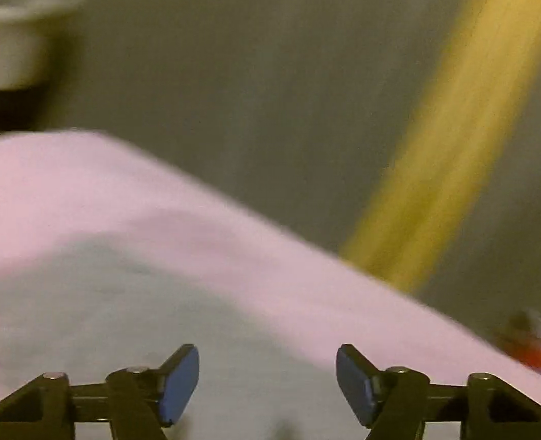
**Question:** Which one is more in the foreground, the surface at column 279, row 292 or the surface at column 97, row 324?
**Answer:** The surface at column 97, row 324

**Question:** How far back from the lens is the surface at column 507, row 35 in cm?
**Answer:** 82.3 cm

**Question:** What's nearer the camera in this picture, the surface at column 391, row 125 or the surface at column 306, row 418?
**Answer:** The surface at column 306, row 418

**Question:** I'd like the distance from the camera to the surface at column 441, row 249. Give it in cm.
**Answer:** 110.8 cm

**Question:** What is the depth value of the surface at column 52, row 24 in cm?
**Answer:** 99.1 cm

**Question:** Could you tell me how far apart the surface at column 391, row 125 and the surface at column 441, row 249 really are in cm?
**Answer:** 41.8 cm

